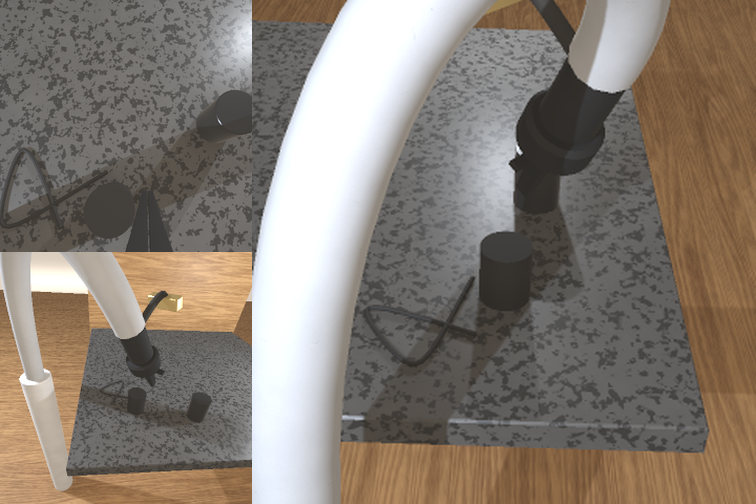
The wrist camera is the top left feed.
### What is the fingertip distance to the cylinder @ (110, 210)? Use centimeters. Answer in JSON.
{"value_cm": 5.2}

